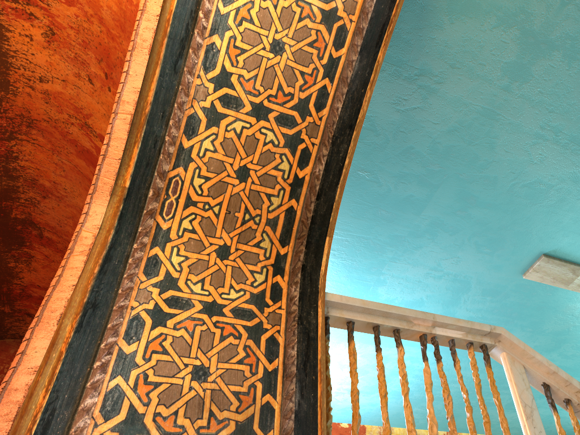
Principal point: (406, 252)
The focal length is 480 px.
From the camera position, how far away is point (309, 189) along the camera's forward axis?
2.79 m

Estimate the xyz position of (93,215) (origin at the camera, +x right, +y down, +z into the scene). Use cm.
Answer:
(-150, -17, 231)

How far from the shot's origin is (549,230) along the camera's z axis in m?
4.62

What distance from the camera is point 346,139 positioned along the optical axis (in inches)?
112

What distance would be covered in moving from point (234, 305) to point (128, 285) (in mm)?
472

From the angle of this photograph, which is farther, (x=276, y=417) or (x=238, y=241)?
(x=238, y=241)

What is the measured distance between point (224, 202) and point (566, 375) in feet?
7.96

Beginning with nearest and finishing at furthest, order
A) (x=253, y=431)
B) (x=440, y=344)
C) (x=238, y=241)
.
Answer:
(x=253, y=431), (x=238, y=241), (x=440, y=344)

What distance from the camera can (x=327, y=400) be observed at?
2399 mm

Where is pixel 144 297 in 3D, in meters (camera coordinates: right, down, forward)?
(-1.19, 0.21, 2.20)

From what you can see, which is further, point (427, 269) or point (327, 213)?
point (427, 269)

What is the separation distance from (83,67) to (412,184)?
8.67 ft

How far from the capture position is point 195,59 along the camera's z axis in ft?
8.08

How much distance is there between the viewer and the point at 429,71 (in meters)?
3.30

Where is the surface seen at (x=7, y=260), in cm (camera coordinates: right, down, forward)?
(-411, 8, 497)

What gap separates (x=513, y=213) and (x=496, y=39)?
165 centimetres

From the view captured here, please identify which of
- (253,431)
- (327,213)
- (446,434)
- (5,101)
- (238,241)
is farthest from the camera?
(446,434)

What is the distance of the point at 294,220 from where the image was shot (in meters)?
2.75

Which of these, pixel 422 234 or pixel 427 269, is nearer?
pixel 422 234

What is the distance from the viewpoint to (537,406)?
24.7 feet

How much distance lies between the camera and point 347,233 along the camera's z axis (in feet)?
14.1

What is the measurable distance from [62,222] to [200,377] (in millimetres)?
3665

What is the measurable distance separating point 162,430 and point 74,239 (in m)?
1.04
